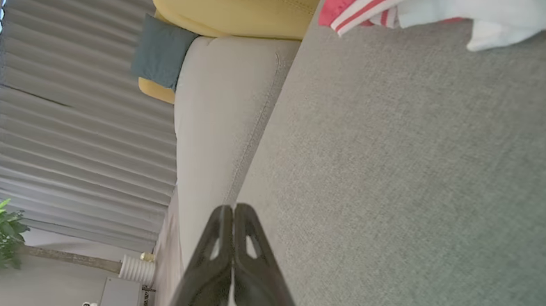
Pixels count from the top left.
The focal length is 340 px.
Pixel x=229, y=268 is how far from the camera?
I'd say 77mm.

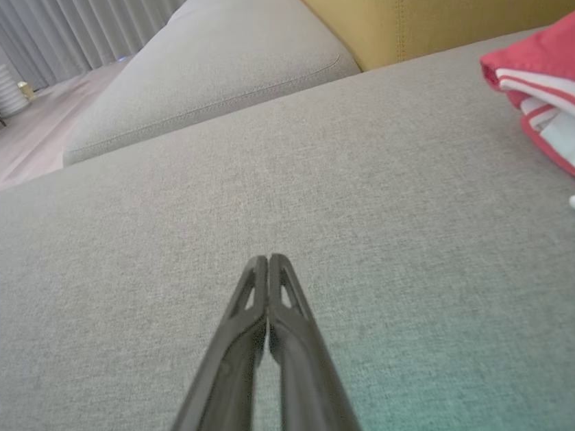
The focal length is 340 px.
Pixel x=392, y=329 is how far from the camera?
I'd say 138mm.

